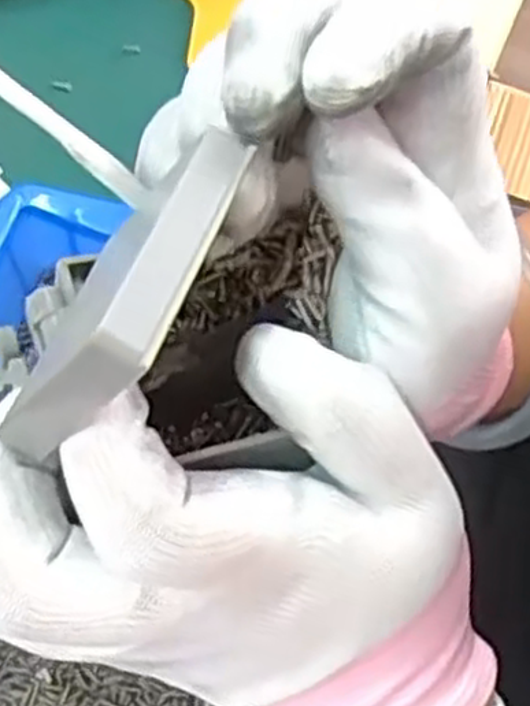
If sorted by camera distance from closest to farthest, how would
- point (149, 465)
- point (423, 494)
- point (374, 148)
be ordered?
point (149, 465) < point (374, 148) < point (423, 494)

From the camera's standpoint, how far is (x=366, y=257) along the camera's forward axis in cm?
22.5

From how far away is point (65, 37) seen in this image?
19.21 inches

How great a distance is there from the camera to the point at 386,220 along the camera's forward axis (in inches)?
8.58

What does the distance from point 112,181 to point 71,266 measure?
2.4 centimetres

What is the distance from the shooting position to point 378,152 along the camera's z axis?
0.214 metres

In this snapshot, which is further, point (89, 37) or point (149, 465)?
point (89, 37)

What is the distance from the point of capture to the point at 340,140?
0.690ft

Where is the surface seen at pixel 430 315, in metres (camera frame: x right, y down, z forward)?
(0.038, -0.009, 0.226)

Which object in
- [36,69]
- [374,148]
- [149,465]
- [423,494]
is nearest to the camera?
[149,465]

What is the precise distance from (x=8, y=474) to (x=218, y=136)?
0.083 m

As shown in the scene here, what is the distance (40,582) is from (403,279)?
0.334 feet

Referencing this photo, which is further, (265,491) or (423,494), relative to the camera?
(423,494)

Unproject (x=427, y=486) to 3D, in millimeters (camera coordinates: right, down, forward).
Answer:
(39, 32, 239)

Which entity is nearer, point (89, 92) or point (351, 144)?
point (351, 144)

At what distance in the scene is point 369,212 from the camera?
0.218 metres

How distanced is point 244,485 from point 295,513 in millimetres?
14

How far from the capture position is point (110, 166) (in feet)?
0.813

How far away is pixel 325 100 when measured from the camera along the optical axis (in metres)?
0.195

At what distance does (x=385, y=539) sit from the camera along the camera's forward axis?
23.1 cm

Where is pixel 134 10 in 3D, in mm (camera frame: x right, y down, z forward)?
(-69, -180, 500)

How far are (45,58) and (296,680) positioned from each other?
13.93 inches

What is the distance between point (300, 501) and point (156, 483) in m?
0.041
